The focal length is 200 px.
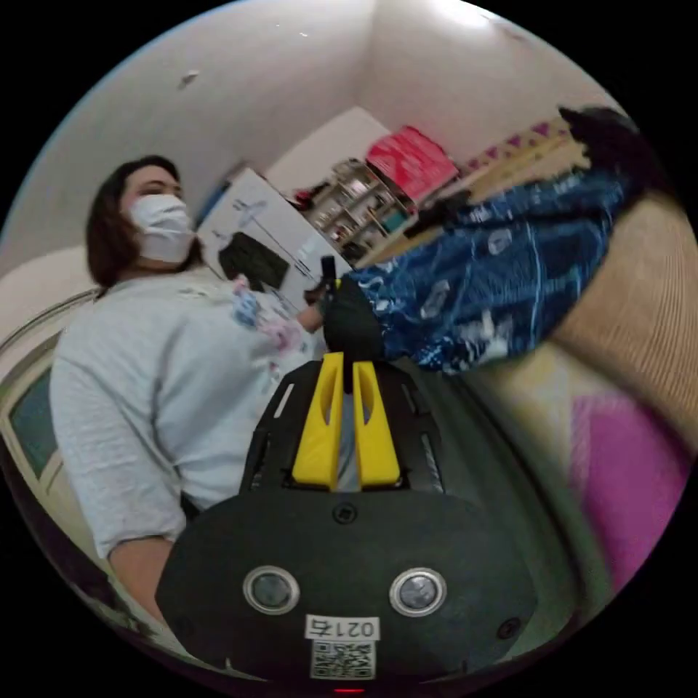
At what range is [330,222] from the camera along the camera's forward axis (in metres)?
2.772

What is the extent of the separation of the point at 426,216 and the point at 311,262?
207.1 centimetres

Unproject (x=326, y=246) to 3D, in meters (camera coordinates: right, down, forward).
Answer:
(-0.317, -1.388, 2.458)

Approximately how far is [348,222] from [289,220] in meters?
0.979

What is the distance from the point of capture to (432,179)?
6.836ft

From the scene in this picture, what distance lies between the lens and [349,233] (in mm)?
2807

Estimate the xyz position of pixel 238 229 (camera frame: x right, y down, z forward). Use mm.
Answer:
(-1552, -1702, 2269)

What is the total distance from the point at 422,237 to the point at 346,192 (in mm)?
2698

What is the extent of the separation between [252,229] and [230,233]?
0.353m

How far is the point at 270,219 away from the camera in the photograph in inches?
88.02

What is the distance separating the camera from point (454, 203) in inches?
28.69

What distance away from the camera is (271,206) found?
214.3 cm

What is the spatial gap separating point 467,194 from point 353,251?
191.8 cm

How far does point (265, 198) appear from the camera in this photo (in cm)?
207.9

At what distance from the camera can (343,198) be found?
8.726ft

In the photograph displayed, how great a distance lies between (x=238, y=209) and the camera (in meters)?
2.124

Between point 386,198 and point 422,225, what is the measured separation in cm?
253.5

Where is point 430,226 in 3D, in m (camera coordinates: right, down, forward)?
(0.336, -0.539, 0.739)
